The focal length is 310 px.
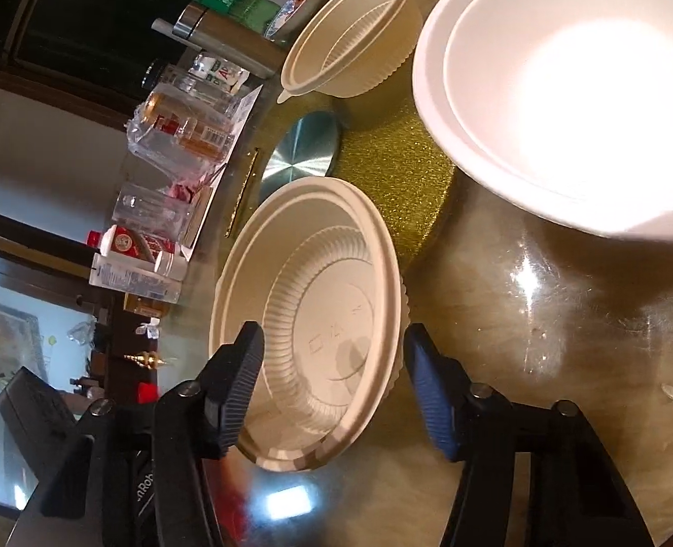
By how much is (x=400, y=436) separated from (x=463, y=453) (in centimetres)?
11.0

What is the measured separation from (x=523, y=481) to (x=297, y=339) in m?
0.158

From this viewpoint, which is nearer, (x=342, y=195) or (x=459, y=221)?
(x=342, y=195)

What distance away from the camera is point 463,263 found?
0.160 meters

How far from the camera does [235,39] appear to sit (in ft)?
1.166

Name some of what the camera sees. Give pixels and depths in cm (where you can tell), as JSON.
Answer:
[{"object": "smaller ribbed bowl", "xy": [351, 25], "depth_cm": 23.0}, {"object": "smooth white bowl", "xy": [579, 91]}, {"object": "wide ribbed cream bowl", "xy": [315, 309], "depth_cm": 19.3}]

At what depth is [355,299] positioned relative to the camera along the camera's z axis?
0.556 ft

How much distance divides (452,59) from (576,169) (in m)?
0.065

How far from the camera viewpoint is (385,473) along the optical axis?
0.161m

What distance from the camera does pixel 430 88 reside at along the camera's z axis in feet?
0.305

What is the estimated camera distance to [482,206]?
15.7cm

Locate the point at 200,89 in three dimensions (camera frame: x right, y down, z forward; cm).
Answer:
(-24.7, -32.9, 45.6)

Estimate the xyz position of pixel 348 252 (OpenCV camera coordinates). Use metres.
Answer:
(0.007, -0.012, 0.175)

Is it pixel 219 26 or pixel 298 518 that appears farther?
pixel 219 26

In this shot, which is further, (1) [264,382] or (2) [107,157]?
(2) [107,157]

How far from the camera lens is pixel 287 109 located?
33.1 centimetres

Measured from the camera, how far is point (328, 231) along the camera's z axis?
17.4cm

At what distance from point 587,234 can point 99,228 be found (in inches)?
84.78
